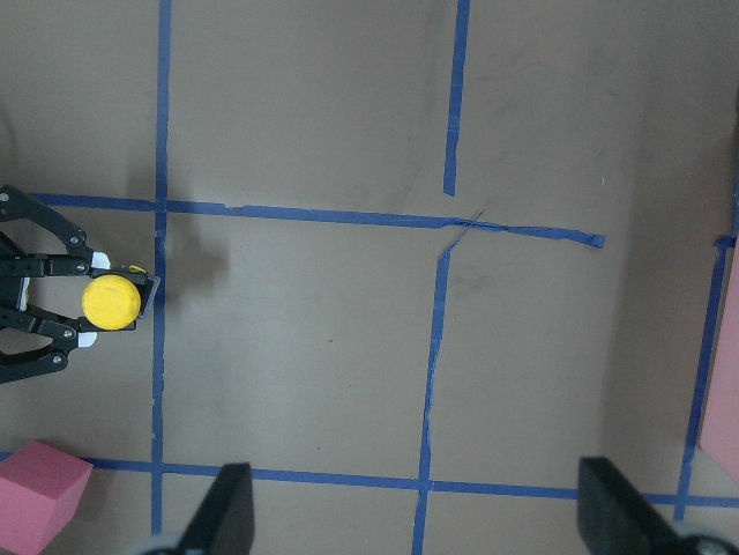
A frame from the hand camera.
From the tips of the fingers, how far is it to the pink cube at pixel [42, 479]? -> approx. 16.4 inches
